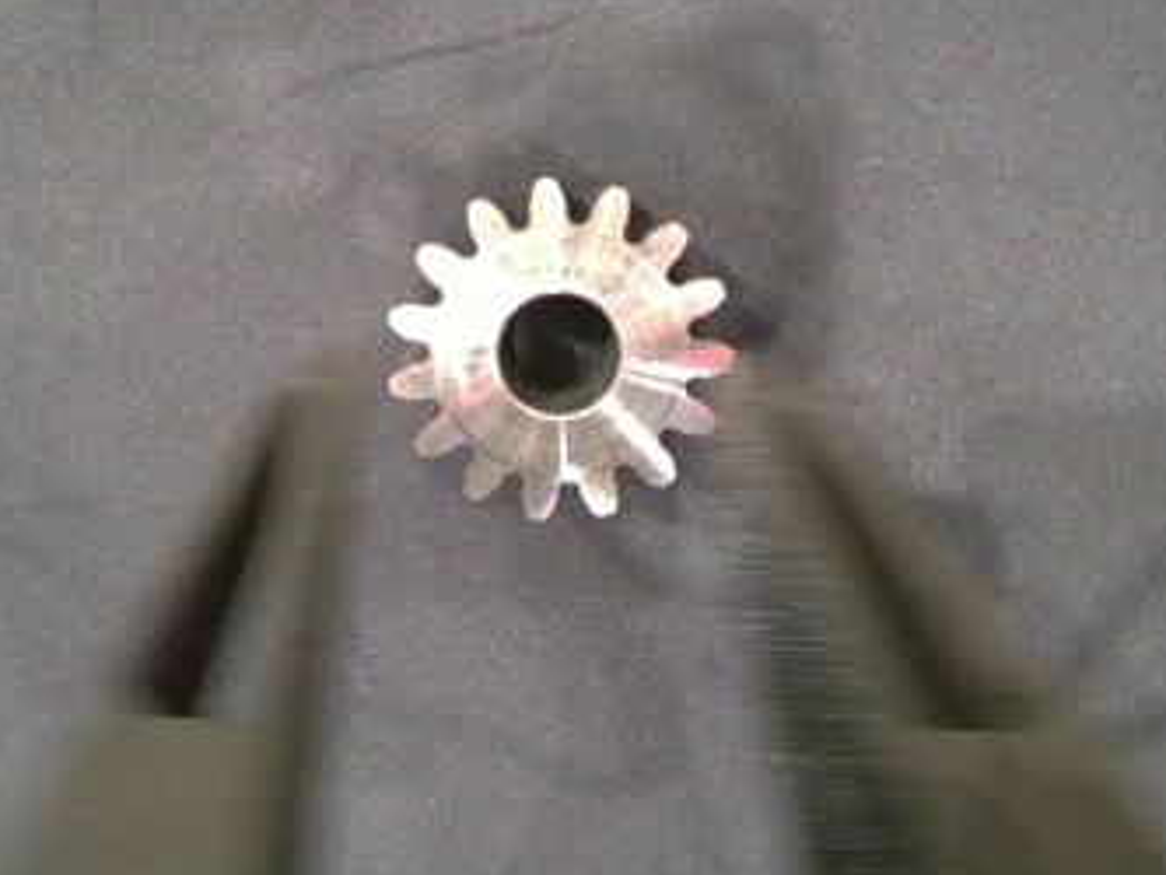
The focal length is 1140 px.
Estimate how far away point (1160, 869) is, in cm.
6.9
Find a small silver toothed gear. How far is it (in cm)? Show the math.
Location: (561, 348)
Edges: (488, 203), (618, 463)
Apparent size = sqrt((618 - 488)^2 + (463 - 203)^2) = 291 px
Physical size: about 3.7 cm
Depth = focal length * physical size / apparent size = 1140 * 3.7 / 291 = 14.5 cm
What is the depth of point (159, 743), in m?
0.075
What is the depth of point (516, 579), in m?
0.172
